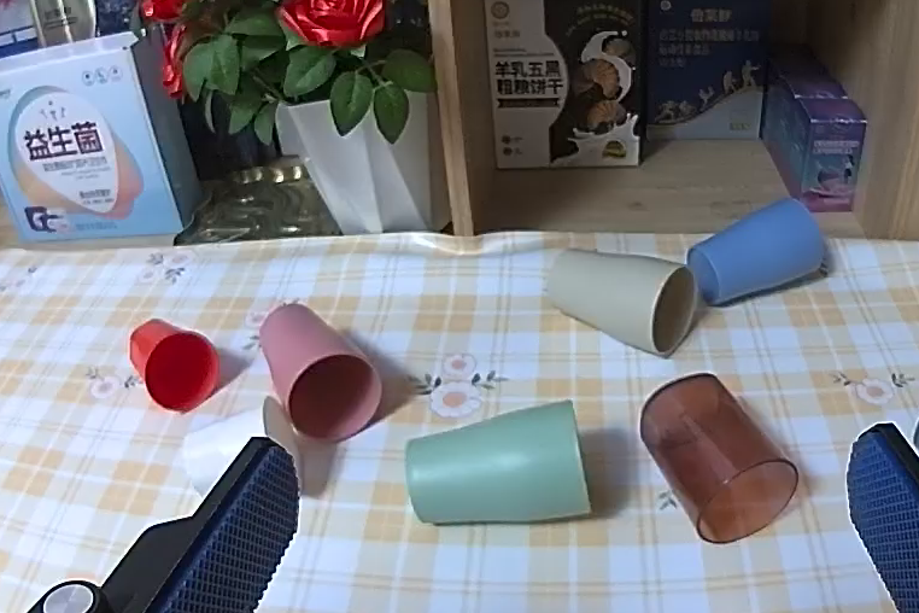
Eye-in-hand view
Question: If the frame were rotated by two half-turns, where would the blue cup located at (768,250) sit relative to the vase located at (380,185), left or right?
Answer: right

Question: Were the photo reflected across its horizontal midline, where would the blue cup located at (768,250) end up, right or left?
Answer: right

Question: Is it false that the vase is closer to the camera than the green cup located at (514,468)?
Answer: yes

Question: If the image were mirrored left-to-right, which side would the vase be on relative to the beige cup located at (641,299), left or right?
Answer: right

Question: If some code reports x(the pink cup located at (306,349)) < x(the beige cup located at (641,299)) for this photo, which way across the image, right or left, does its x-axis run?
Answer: right

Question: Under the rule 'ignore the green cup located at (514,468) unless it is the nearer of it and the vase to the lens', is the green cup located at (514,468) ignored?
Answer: no

